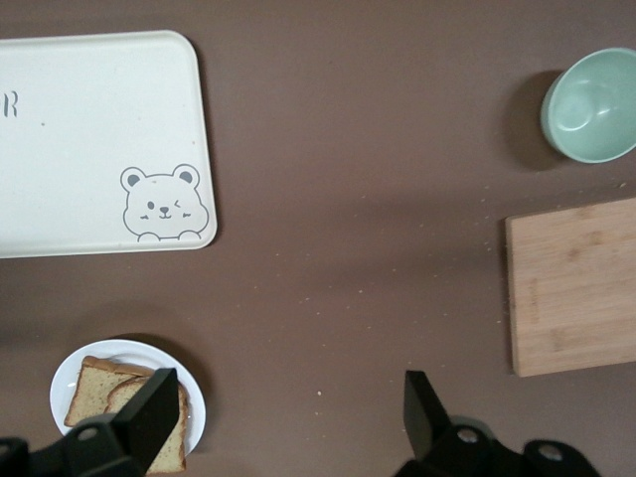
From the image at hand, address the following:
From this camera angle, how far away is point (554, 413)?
58.1 centimetres

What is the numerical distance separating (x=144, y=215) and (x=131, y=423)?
0.447 m

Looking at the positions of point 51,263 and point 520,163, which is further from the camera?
point 51,263

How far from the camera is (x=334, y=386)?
576 mm

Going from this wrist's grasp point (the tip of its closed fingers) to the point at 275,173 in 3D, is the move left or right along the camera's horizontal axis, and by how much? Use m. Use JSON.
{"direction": "left", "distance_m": 0.047}

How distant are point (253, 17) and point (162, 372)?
444mm

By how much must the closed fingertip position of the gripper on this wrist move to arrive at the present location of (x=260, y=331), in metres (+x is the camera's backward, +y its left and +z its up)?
(-0.393, 0.076, -0.072)

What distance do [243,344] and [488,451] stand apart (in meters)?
0.499

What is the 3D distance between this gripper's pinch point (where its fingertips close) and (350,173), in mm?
369

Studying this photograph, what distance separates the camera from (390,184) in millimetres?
501

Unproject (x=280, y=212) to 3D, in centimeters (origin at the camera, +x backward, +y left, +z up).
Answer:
(-51.3, 5.3, 3.7)

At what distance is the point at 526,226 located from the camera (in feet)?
1.627

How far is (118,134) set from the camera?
488 mm

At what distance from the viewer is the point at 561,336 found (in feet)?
1.752

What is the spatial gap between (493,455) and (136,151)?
1.685 ft

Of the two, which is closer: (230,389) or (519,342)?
(519,342)

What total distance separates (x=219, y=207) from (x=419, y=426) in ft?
1.428

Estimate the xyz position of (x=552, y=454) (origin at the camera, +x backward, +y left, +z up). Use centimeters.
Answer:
(-9.4, -5.7, -5.3)

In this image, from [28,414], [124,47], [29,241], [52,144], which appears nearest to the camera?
[124,47]

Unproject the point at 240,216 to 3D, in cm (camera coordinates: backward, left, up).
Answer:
(-51.5, 10.6, 3.2)

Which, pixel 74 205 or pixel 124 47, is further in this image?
pixel 74 205

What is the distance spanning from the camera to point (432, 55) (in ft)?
1.515

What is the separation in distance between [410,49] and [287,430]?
56.9 centimetres

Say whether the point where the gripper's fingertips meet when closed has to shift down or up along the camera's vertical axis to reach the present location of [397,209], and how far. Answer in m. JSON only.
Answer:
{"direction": "up", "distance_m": 0.101}

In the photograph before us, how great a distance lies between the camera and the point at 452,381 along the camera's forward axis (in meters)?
0.570

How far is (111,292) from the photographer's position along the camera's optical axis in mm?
545

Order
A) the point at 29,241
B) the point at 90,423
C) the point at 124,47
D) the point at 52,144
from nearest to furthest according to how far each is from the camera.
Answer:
the point at 90,423 → the point at 124,47 → the point at 52,144 → the point at 29,241
